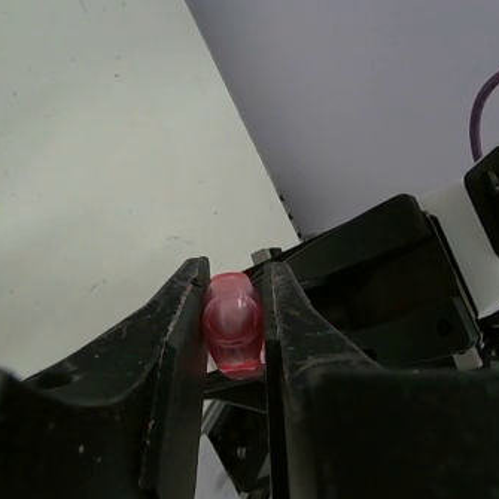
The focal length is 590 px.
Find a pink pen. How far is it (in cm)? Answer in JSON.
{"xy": [231, 307], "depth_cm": 11.7}
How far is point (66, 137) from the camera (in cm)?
47.5
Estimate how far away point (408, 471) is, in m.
0.031
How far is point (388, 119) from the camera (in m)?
0.731
